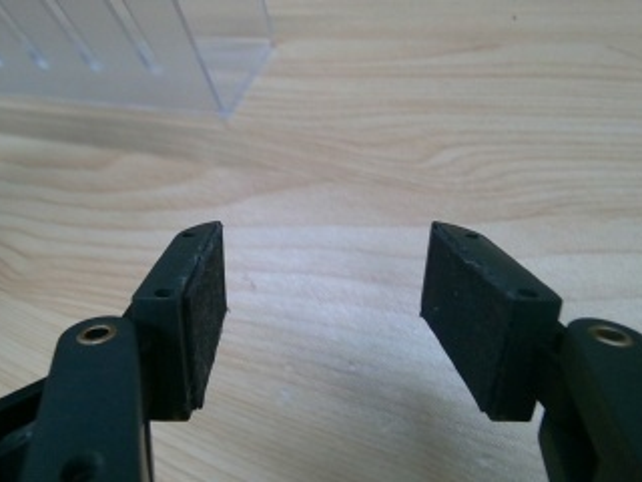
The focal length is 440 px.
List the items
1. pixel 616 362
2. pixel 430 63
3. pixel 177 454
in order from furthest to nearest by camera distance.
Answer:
1. pixel 430 63
2. pixel 177 454
3. pixel 616 362

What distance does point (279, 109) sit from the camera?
21.1 centimetres

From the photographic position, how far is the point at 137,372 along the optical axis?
0.194ft

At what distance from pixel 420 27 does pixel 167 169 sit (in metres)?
0.149

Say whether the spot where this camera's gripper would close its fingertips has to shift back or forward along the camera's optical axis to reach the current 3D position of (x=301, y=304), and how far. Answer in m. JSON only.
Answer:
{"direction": "forward", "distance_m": 0.039}

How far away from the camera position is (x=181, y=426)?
0.441ft

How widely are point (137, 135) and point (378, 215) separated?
0.134 metres

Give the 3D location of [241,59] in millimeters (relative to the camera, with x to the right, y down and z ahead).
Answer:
(-44, -100, 236)

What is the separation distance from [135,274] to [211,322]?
0.094 metres

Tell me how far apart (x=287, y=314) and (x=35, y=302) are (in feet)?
0.352

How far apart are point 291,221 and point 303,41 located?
12.3cm

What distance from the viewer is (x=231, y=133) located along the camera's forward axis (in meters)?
0.207

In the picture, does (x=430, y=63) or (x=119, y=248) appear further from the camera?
(x=430, y=63)

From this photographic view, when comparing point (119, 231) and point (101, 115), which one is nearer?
point (119, 231)

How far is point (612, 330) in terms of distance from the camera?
0.073m

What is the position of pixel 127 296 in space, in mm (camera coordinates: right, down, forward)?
(-75, 21, 165)

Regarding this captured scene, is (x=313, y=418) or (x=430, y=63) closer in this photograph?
(x=313, y=418)

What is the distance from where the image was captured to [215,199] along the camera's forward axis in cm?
18.5

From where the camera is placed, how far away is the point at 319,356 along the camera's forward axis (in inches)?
5.55

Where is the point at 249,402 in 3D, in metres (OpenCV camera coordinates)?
(-0.023, 0.051, 0.136)

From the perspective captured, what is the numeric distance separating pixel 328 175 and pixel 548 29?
131mm

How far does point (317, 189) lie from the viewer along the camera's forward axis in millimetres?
179

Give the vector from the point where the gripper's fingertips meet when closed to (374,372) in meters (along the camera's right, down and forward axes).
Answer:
(0.015, 0.034, 0.023)

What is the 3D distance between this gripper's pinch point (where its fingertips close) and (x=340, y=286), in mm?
43

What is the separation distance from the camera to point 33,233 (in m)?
0.192

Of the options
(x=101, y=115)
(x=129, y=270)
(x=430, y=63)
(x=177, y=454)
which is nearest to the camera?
(x=177, y=454)

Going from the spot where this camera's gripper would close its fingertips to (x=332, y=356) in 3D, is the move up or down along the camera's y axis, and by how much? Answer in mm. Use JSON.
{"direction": "down", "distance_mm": 31}
